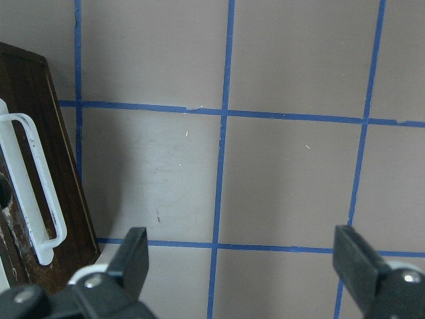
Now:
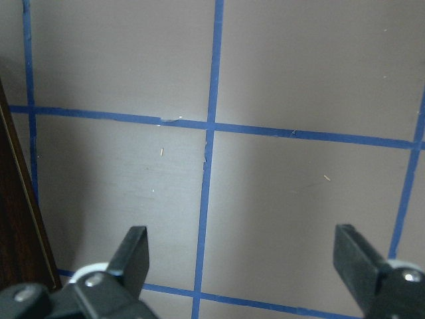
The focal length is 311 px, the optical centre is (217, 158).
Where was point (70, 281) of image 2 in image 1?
[107, 247]
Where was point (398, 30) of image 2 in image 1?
[349, 44]
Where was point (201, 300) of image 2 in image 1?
[218, 249]
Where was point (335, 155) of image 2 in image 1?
[313, 130]
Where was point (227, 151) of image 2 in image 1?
[237, 130]
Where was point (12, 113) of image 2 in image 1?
[61, 107]
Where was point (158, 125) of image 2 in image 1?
[184, 113]
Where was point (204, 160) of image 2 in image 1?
[220, 138]
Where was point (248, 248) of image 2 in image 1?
[253, 204]
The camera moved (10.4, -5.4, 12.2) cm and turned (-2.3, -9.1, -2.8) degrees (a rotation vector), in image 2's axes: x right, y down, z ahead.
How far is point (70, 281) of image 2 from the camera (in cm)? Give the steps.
Match in image 1: (107, 247)
Lens distortion: small
Without the rotation = (107, 247) rotated by (2.3, 9.1, 2.8) degrees = (157, 226)
Shift in x = 157 - 70 = 87 px
Pixels from centre = 157 - 217 = -60 px
Depth = (focal length * move right - pixels from centre * move ahead) / shift = (311 * 10.4 - (-60) * 12.2) / 87 = (3234.4 - (-732)) / 87 = 3966.4 / 87 = 45.6 cm
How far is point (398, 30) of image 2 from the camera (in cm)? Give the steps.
Match in image 1: (349, 44)
Lens distortion: small
Without the rotation = (349, 44) rotated by (2.3, 9.1, 2.8) degrees = (421, 27)
Shift in x = 421 - 398 = 23 px
Pixels from centre = 421 - 217 = 204 px
Depth = (focal length * move right - pixels from centre * move ahead) / shift = (311 * 10.4 - 204 * 12.2) / 23 = (3234.4 - 2488.8) / 23 = 745.6 / 23 = 32.4 cm
